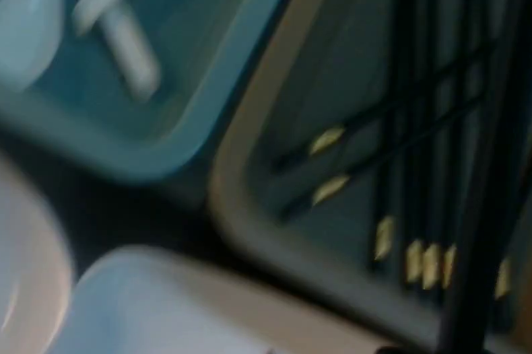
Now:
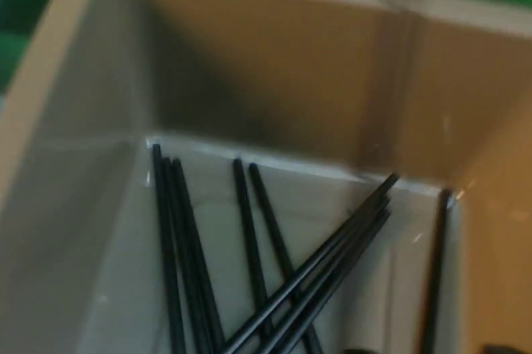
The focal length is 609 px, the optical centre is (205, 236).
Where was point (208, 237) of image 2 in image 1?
[438, 9]
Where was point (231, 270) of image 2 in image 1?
[449, 35]
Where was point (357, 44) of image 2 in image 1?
out of view
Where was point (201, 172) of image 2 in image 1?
out of view
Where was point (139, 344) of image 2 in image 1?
[379, 63]
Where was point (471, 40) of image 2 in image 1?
out of view
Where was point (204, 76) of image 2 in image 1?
out of view
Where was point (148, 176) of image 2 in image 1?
out of view
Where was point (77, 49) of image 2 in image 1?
out of view
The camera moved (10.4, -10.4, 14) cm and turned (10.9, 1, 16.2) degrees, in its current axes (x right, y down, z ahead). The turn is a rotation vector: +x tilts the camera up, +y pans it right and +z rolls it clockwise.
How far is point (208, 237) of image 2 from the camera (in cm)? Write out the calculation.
Same point in image 1: (438, 9)
Lens distortion: small
Corrected for the turn = (438, 9) rotated by (-10.9, -1, -16.2) degrees = (361, 83)
Parallax in y = 83 - 237 = -154 px
Pixels from centre = 83 - 236 = -153 px
Depth = (focal length * move down - pixels from centre * move ahead) / parallax = (609 * (-10.4) - (-153) * 14) / (-154) = (-6333.6 - (-2142)) / (-154) = -4191.6 / (-154) = 27.2 cm
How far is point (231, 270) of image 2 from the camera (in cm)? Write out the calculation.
Same point in image 1: (449, 35)
Lens distortion: small
Corrected for the turn = (449, 35) rotated by (-10.9, -1, -16.2) degrees = (379, 102)
Parallax in y = 102 - 270 = -168 px
Pixels from centre = 102 - 236 = -134 px
Depth = (focal length * move down - pixels from centre * move ahead) / parallax = (609 * (-10.4) - (-134) * 14) / (-168) = (-6333.6 - (-1876)) / (-168) = -4457.6 / (-168) = 26.5 cm
